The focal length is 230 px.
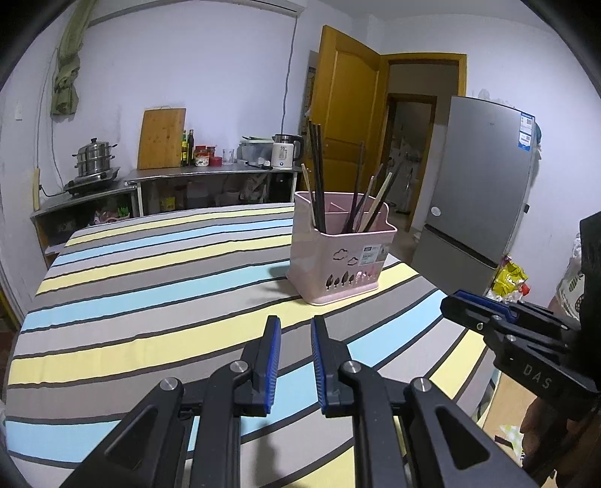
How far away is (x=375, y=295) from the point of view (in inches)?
14.58

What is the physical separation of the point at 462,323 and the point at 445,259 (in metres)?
1.16

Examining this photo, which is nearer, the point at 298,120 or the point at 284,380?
the point at 284,380

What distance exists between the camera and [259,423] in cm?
17.2

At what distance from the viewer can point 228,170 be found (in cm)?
127.2

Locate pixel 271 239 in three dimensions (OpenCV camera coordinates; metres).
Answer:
(-0.059, -0.051, 0.512)

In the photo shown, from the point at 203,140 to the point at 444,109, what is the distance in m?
2.83

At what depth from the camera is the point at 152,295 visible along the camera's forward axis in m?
0.29

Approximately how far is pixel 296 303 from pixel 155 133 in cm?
159.7

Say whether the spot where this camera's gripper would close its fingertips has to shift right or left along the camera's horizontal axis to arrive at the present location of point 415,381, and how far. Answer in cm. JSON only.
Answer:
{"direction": "right", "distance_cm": 4.1}

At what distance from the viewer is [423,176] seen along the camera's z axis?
2.68 m

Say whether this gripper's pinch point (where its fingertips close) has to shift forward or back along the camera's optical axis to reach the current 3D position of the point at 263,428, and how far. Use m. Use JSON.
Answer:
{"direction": "forward", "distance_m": 0.038}

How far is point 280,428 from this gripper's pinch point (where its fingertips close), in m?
0.12

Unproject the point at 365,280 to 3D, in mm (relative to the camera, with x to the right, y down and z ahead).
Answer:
(111, 29, 367)

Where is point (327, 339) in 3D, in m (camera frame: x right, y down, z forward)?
(0.013, 0.034, 0.096)

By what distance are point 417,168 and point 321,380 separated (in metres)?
4.35

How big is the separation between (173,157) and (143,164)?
0.758ft

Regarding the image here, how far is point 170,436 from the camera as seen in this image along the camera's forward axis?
0.151 ft

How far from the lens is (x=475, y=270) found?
0.92m

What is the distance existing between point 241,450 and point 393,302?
0.31 m

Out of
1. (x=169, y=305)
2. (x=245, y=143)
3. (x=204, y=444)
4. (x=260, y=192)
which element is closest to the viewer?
(x=204, y=444)

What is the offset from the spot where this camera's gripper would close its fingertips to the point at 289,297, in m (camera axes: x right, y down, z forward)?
(-0.012, 0.018, 0.210)

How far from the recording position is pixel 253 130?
1594 mm

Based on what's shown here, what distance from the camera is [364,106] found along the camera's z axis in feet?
5.24

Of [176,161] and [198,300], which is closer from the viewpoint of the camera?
[198,300]

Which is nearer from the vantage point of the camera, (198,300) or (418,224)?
(198,300)

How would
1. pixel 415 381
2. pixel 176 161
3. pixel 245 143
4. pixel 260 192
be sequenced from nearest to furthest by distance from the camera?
pixel 415 381 < pixel 176 161 < pixel 245 143 < pixel 260 192
